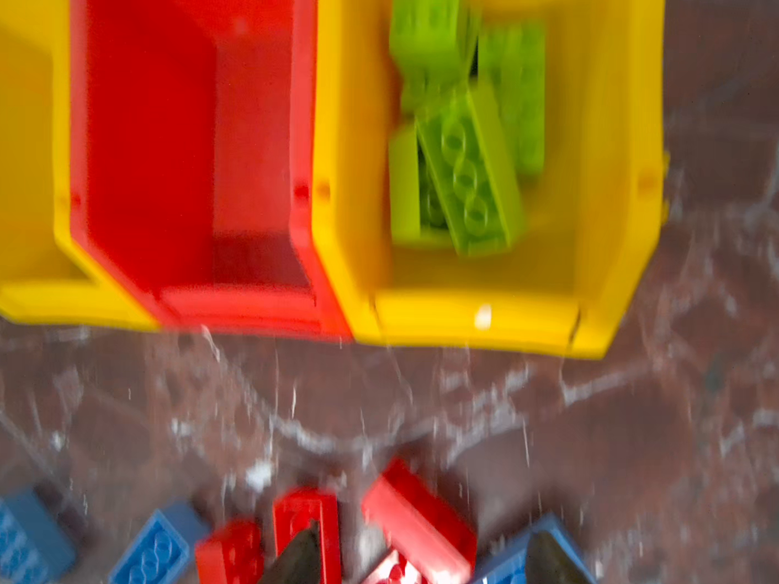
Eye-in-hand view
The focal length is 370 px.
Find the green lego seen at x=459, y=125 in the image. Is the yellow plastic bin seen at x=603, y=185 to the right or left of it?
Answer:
right
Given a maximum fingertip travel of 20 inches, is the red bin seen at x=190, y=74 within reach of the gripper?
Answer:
Yes.
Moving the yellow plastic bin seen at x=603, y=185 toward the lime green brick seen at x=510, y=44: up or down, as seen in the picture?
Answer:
up
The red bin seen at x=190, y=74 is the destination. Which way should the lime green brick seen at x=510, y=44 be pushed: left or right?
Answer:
left
